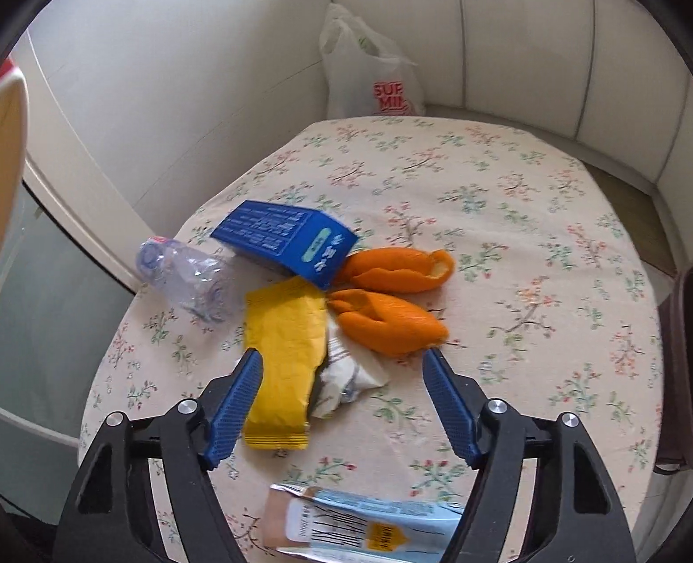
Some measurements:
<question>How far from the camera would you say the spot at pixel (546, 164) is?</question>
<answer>27.6 cm from the camera.</answer>
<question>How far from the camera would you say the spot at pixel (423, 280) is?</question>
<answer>19.8 cm from the camera.</answer>
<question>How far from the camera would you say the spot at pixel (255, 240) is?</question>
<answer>22.1 cm from the camera.</answer>
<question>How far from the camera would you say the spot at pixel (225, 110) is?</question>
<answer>44.9 cm from the camera.</answer>
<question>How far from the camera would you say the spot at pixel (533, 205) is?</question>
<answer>24.2 cm from the camera.</answer>
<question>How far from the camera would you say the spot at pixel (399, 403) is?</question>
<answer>17.5 cm from the camera.</answer>
